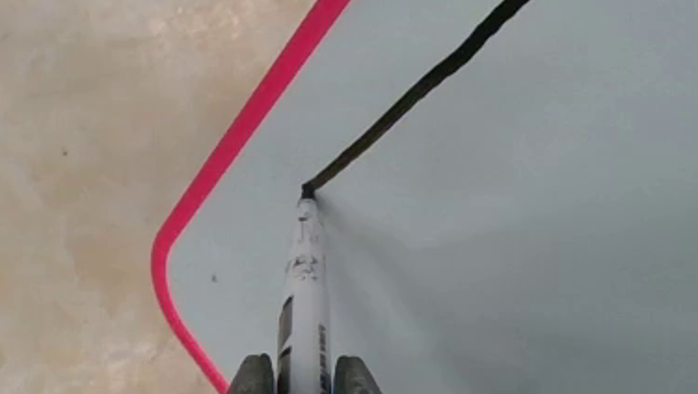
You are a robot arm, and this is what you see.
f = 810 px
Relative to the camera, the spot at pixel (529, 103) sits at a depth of 6.2 in.
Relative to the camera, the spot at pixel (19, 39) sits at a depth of 11.5 in.
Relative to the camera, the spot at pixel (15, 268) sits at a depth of 10.9 in.
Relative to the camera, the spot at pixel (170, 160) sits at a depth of 11.1 in.
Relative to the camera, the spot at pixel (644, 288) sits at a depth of 6.2 in.
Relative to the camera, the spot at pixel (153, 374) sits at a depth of 10.6 in.
